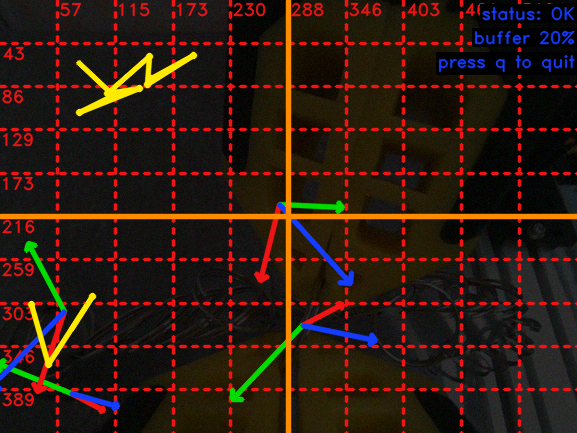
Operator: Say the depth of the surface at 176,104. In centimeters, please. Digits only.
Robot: 44.8
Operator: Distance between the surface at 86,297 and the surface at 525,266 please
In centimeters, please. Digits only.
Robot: 37.8
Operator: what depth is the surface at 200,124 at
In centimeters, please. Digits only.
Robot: 42.3
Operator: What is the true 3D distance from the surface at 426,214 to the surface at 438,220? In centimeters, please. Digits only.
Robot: 0.2
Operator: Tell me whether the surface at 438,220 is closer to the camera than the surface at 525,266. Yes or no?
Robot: yes
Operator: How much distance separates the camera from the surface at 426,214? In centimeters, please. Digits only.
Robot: 6.4
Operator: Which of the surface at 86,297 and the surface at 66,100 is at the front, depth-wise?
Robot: surface at 86,297
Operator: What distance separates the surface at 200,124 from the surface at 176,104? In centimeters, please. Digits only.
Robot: 5.5
